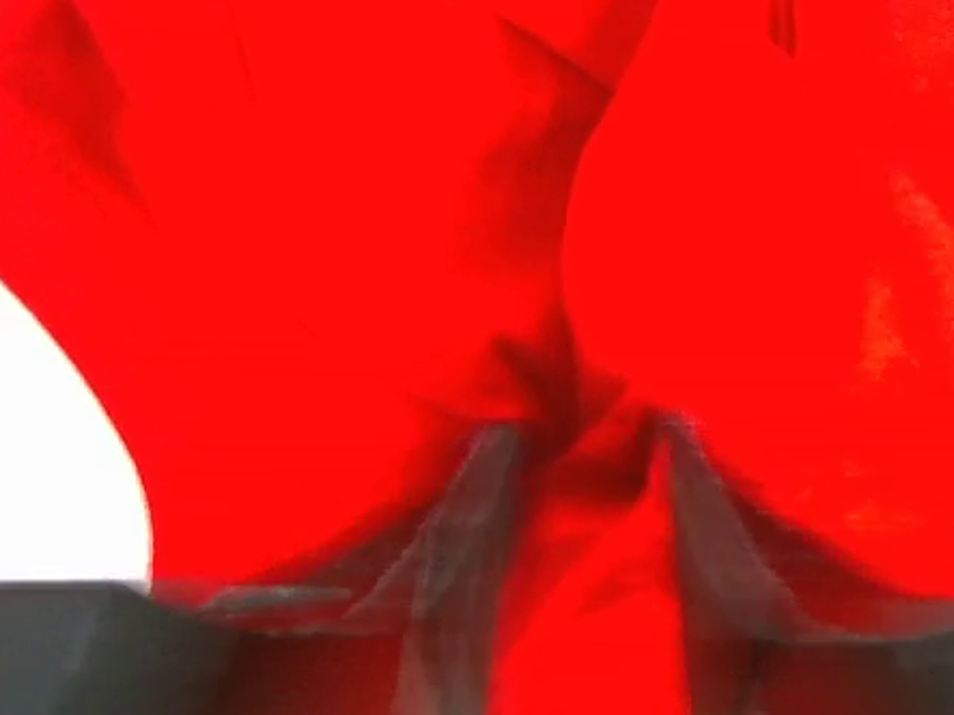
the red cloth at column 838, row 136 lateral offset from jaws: Right by 4.7 cm
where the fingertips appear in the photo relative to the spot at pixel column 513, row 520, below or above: Above
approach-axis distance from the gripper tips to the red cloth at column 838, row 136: 4.6 cm
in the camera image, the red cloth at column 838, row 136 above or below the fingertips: Above
